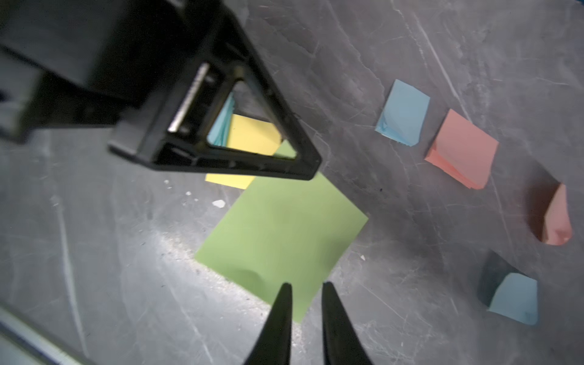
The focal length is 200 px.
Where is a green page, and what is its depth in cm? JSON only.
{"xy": [283, 236], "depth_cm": 11.7}
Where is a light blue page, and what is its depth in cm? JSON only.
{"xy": [402, 117], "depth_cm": 25.1}
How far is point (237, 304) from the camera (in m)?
0.223
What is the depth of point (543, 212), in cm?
26.3
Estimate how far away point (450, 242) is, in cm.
24.9
